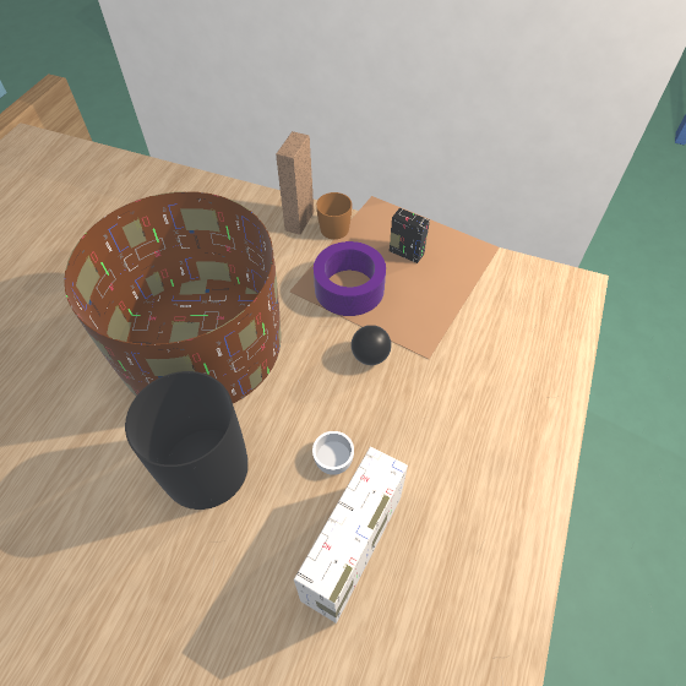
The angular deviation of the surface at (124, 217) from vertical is 1 deg.
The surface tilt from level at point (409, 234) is 90 deg.
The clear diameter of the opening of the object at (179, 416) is 4.4 inches.
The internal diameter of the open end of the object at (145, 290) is 9.8 inches.
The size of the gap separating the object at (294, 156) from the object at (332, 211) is 0.8 inches.
